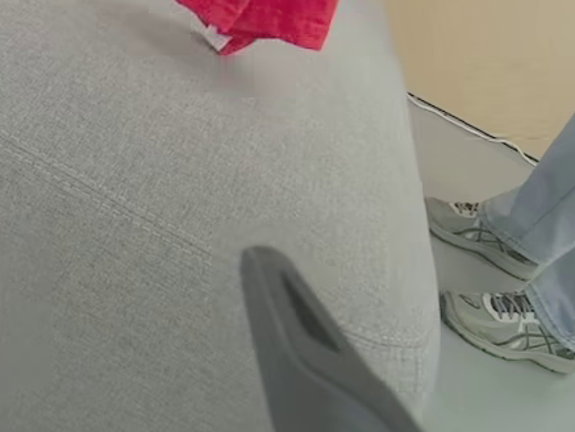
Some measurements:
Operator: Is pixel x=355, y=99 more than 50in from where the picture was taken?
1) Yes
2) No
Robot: 2) No
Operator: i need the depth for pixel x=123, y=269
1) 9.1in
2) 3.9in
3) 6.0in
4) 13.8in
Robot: 4) 13.8in
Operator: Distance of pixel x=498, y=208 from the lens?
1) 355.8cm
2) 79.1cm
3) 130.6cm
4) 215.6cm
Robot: 3) 130.6cm
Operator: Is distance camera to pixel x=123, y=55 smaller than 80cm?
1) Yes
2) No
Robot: 1) Yes
